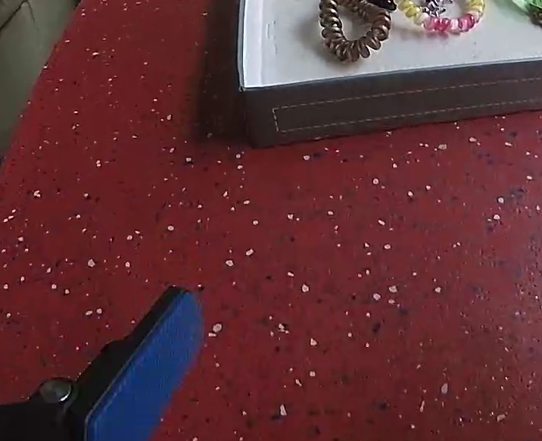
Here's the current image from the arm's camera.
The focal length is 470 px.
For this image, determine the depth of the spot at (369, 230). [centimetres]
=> Around 18.6 centimetres.
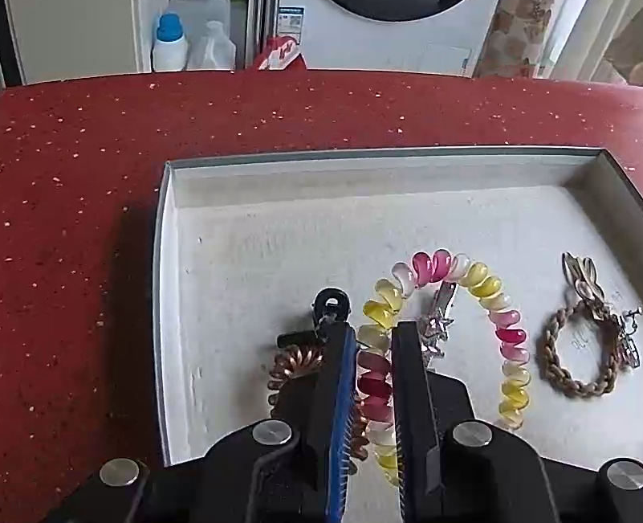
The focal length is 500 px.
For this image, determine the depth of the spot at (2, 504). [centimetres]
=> Around 16.9 centimetres.
